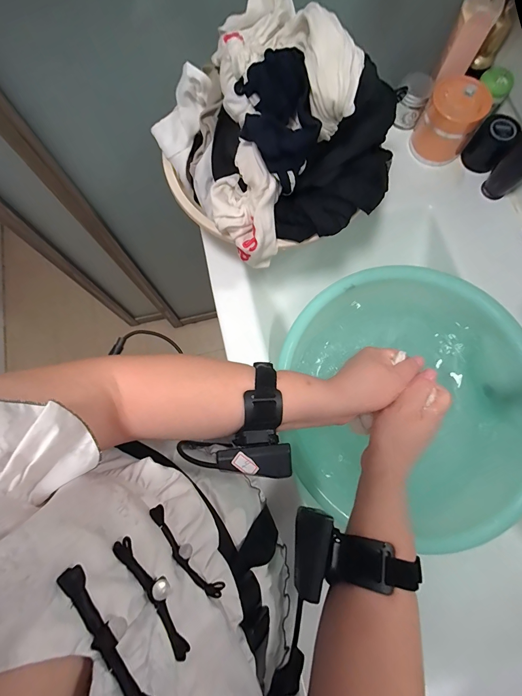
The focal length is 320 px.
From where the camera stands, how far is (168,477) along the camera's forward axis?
0.945 feet

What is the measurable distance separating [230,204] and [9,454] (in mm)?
329

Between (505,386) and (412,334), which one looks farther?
(412,334)

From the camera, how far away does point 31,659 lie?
136 millimetres

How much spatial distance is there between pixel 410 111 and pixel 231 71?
1.137 ft

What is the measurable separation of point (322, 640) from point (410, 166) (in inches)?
25.30

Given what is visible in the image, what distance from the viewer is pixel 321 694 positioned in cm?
24.7

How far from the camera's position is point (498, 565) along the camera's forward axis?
0.468 m

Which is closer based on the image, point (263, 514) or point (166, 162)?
point (263, 514)

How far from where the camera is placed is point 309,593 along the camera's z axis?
28.4cm

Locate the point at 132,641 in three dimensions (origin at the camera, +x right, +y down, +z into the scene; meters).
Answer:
(-0.066, 0.150, 0.166)

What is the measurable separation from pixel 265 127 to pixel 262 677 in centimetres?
50.6

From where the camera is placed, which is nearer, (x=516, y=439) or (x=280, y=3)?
(x=280, y=3)

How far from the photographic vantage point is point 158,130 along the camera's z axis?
424mm

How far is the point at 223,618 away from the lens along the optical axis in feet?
0.709

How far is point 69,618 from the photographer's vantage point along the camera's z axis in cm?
15.4

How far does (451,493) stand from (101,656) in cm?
46.5

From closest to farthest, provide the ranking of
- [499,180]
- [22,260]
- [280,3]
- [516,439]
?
[280,3] → [516,439] → [499,180] → [22,260]

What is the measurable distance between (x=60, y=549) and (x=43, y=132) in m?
0.843

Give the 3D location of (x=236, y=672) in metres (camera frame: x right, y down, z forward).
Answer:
(-0.015, 0.195, 0.194)

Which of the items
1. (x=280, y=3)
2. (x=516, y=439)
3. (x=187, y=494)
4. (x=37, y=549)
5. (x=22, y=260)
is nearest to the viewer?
(x=37, y=549)

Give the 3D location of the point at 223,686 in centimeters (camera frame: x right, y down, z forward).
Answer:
(-2.1, 19.1, 18.3)

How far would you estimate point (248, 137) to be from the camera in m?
0.338
